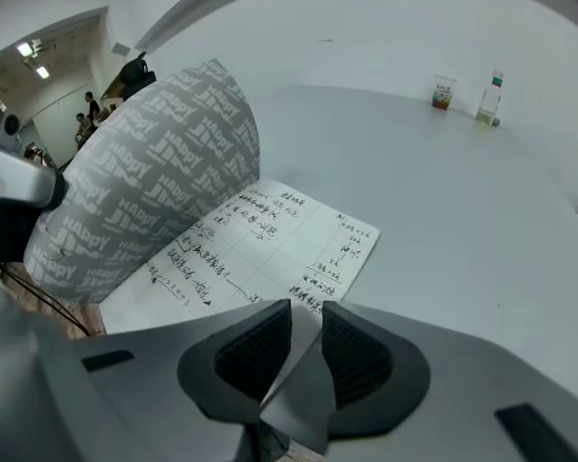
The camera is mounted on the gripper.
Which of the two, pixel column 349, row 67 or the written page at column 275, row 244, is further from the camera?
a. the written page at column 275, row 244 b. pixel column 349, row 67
b
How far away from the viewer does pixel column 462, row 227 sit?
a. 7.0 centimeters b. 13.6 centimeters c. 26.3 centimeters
b
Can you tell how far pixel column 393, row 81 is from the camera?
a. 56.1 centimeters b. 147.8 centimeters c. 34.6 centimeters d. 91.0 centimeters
a
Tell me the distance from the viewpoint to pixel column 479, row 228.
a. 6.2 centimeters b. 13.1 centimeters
b
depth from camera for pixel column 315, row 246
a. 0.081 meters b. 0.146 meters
b
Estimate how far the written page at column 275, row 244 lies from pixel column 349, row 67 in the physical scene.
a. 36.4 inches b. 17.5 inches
a
